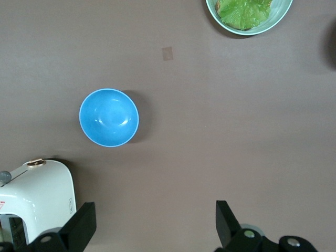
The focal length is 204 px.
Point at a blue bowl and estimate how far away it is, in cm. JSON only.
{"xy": [108, 117], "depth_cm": 50.3}
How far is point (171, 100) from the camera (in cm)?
50.5
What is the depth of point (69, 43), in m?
0.47
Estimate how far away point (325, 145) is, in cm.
53.3
